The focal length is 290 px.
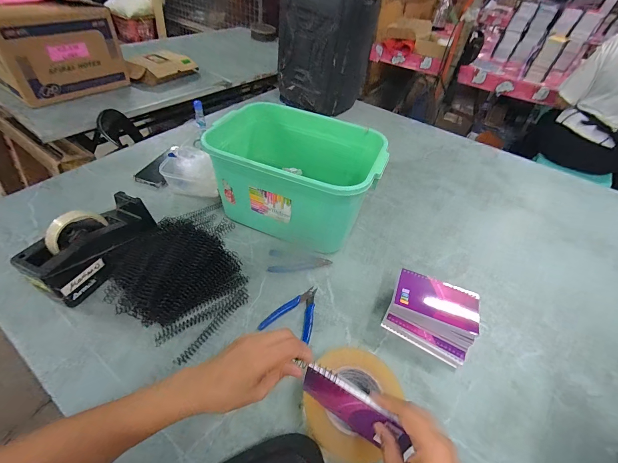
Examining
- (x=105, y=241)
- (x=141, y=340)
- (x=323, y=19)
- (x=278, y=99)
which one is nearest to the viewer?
(x=141, y=340)

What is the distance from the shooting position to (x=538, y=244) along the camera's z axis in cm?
70.4

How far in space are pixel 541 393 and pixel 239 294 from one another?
508 mm

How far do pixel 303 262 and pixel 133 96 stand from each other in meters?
1.552

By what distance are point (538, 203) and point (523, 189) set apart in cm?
5.9

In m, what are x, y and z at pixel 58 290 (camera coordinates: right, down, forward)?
(-0.399, 0.093, 0.459)

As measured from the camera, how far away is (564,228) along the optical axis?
745 millimetres

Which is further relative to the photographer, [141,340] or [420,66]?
[420,66]

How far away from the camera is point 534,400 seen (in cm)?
43.5

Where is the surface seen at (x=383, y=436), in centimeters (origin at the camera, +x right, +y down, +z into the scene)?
(7.6, 21.1, 29.6)

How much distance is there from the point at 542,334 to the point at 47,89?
2.018 metres

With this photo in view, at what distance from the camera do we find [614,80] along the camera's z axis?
4.292ft

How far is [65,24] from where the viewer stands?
1336mm

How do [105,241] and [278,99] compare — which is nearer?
[105,241]

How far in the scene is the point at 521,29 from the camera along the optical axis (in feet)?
6.308

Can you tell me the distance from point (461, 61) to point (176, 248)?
83.09 inches

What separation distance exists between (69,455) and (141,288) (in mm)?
218

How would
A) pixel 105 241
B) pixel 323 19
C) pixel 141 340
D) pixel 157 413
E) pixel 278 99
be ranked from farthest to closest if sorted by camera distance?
pixel 278 99 → pixel 323 19 → pixel 105 241 → pixel 141 340 → pixel 157 413

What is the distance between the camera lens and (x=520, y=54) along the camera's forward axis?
1.951 meters

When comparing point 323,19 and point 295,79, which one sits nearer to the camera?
point 323,19

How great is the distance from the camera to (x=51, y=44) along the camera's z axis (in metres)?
1.312

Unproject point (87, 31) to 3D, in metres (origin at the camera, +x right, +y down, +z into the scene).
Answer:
(-1.060, -0.958, 1.379)

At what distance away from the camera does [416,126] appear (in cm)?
109.6
